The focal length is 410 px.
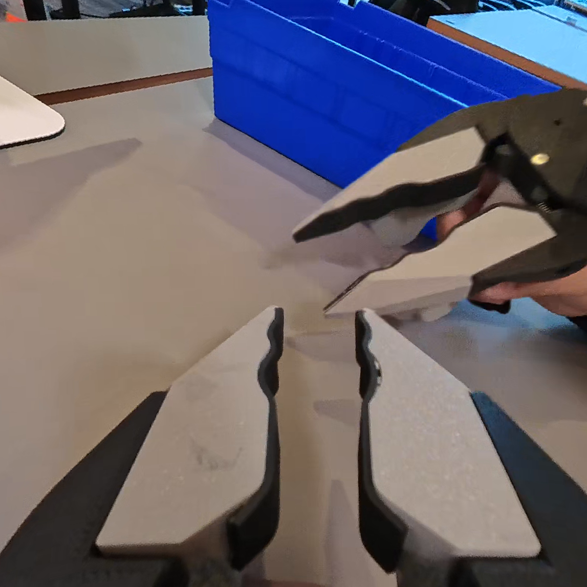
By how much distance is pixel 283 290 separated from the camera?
26.9 cm

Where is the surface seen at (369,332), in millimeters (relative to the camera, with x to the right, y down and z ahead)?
(22, 12, 115)

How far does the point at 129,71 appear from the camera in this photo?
18.75 inches

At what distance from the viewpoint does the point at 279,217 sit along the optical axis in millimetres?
334

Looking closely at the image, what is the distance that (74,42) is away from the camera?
0.50m

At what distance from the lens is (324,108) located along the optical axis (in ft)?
1.18

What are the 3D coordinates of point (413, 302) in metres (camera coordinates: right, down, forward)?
(0.054, 0.006, 0.181)

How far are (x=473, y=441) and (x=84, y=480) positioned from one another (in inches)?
2.87

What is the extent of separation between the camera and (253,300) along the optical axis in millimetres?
256

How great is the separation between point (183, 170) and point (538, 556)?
34.9 cm

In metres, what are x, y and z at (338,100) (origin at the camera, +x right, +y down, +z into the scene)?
(0.038, -0.148, 0.347)

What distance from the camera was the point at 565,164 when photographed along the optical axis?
181mm

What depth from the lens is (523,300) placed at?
1.060 ft

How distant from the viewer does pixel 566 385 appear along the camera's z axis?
0.834 feet
